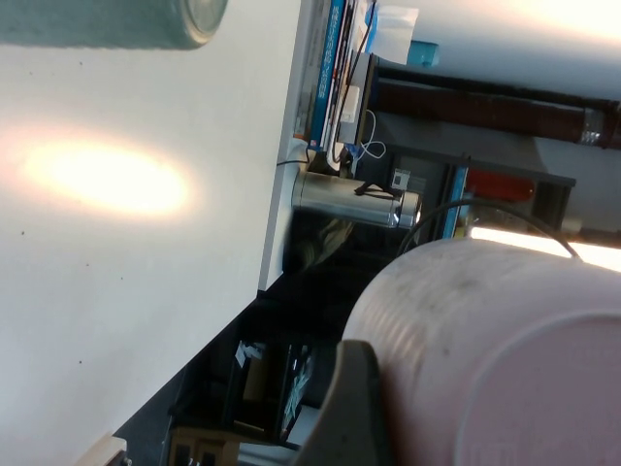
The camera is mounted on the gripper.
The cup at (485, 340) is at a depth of 9.4 cm.
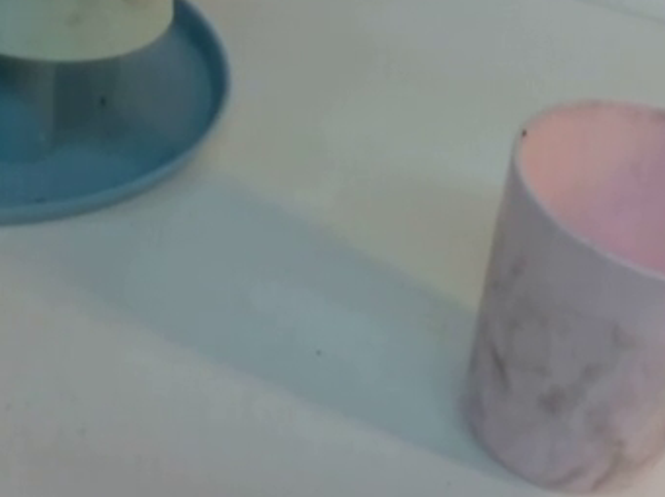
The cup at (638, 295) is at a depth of 25.7 cm.
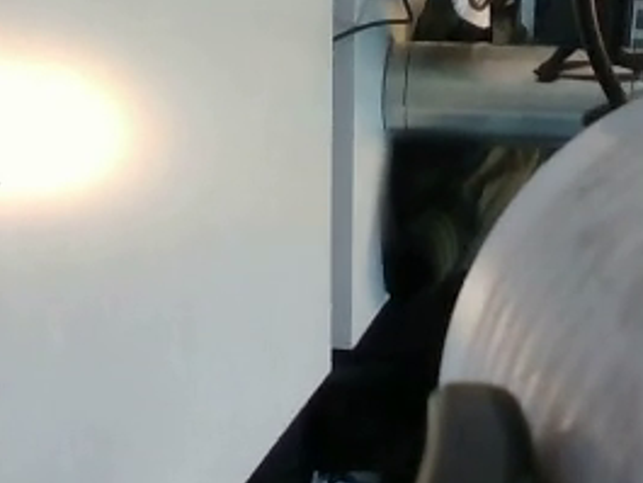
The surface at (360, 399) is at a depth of 151.0 cm.
